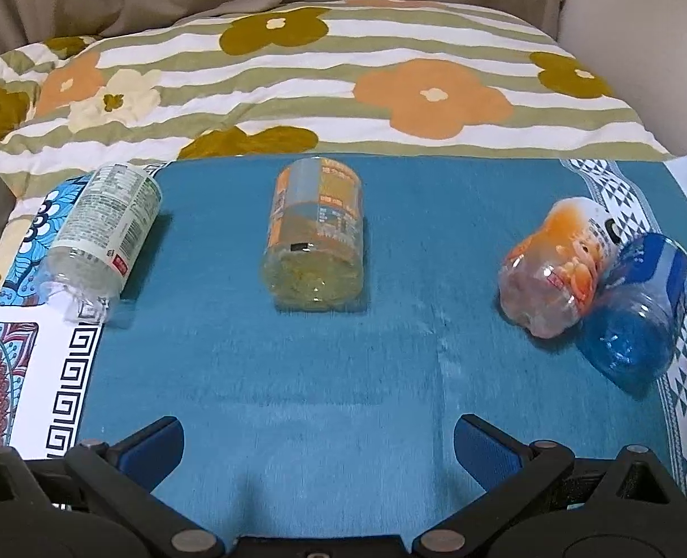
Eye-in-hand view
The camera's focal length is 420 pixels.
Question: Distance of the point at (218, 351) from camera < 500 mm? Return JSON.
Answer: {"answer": true}

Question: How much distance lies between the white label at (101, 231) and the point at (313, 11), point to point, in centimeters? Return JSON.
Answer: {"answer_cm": 95.9}

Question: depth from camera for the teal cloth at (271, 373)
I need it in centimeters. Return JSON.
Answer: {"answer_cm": 24.0}

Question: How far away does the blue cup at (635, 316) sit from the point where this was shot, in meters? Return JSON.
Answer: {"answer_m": 0.198}

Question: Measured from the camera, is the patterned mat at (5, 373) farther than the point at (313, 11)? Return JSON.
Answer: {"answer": false}

